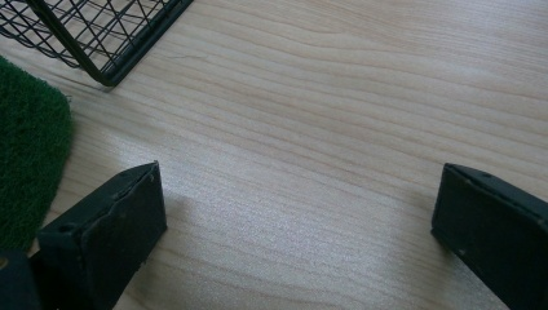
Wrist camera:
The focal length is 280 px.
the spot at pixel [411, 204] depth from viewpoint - 4 in
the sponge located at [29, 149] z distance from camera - 4 in
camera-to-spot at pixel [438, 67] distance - 5 in
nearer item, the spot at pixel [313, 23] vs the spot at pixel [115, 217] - the spot at pixel [115, 217]
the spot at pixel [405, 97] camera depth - 5 in
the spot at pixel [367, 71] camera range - 5 in
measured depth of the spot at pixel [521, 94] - 5 in
